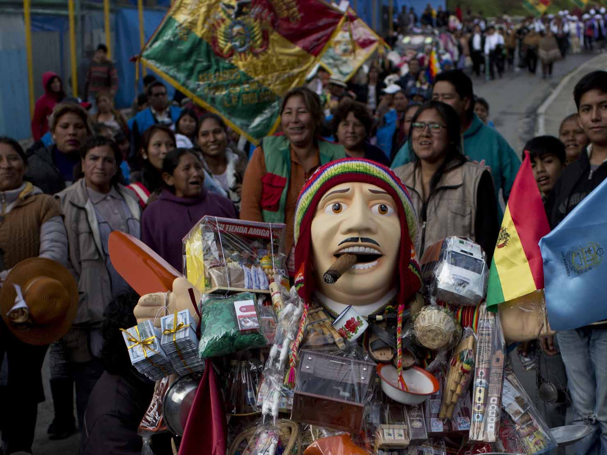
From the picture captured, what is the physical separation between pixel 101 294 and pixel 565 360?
9.09 feet

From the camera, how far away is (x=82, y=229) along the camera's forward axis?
5.16 metres

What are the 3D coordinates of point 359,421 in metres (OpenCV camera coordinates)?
(0.20, 0.68, 2.87)

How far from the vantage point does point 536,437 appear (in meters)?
3.00

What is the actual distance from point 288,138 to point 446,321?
2505mm

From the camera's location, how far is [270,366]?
10.0ft

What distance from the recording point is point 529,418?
10.0ft

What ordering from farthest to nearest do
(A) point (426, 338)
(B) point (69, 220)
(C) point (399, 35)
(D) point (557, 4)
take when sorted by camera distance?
(D) point (557, 4) → (C) point (399, 35) → (B) point (69, 220) → (A) point (426, 338)

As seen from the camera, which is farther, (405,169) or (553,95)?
(553,95)

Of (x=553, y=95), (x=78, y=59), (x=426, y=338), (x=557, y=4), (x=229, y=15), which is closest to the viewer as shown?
(x=426, y=338)

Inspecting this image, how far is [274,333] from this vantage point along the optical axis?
3.14 meters

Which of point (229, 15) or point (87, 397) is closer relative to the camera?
point (87, 397)

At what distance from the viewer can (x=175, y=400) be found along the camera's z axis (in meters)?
3.19

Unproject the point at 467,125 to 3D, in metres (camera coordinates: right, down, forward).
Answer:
(1.10, -0.69, 5.48)

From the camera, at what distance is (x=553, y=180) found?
5457 millimetres

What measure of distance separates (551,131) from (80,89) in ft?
30.2

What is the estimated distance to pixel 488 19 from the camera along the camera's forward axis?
150ft

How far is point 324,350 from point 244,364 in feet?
1.13

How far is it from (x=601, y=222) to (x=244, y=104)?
15.4 feet

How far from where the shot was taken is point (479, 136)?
538 cm

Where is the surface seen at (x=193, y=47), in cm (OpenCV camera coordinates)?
(-96, -158, 717)

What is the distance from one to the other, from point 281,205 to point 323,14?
2.97 metres
